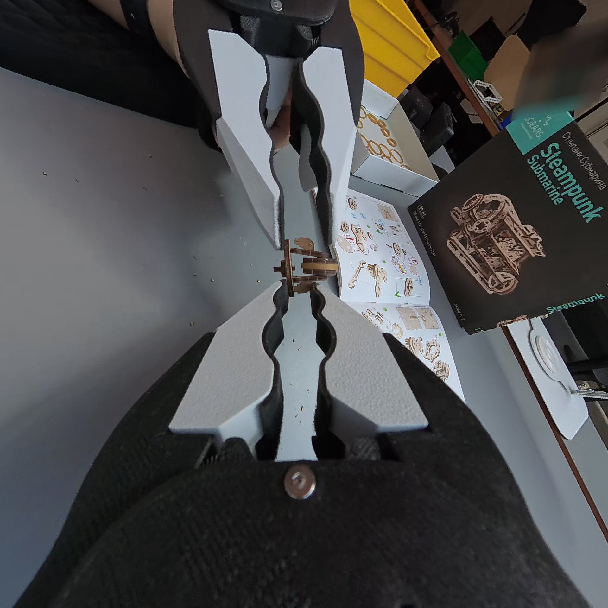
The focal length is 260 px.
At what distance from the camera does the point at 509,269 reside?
0.282 m

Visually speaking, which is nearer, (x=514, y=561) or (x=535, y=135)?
(x=514, y=561)

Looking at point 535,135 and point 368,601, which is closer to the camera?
point 368,601

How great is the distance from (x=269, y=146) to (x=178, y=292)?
10.1 cm

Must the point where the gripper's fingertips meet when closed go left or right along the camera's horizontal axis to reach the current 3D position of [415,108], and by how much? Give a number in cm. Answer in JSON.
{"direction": "right", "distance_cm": 23.8}

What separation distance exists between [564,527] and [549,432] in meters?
0.107

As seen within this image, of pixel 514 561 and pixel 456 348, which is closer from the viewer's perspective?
pixel 514 561

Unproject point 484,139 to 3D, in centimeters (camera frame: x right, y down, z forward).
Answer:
(110.5, -100.5, 155.8)

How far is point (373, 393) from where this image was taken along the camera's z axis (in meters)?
0.072

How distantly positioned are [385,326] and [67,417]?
0.742 feet

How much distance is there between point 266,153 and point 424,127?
1.981ft

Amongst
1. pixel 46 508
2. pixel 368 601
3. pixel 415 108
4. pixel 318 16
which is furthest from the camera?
pixel 415 108

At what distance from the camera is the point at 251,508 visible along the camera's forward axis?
0.047 m

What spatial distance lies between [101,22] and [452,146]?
220.9 cm

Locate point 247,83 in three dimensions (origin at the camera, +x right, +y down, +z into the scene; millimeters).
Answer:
(-27, -105, 122)

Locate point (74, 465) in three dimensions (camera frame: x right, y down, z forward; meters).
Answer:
(-0.099, 0.070, 0.110)

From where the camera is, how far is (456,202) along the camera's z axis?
323 mm

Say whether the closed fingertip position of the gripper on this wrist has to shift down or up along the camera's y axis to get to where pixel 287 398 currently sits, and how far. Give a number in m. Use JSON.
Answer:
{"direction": "down", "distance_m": 0.077}

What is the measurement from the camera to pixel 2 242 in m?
0.126

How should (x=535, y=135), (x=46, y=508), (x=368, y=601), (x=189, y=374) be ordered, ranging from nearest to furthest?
(x=368, y=601), (x=189, y=374), (x=46, y=508), (x=535, y=135)

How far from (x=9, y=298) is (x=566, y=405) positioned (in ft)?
2.084

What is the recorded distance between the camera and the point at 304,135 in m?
0.160

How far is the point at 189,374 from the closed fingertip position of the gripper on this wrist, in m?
0.089

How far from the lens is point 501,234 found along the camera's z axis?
0.939 feet

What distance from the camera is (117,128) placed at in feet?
0.599

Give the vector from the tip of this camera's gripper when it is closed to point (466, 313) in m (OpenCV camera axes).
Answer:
(0.207, 0.025, 0.168)

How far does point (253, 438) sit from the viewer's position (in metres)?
0.072
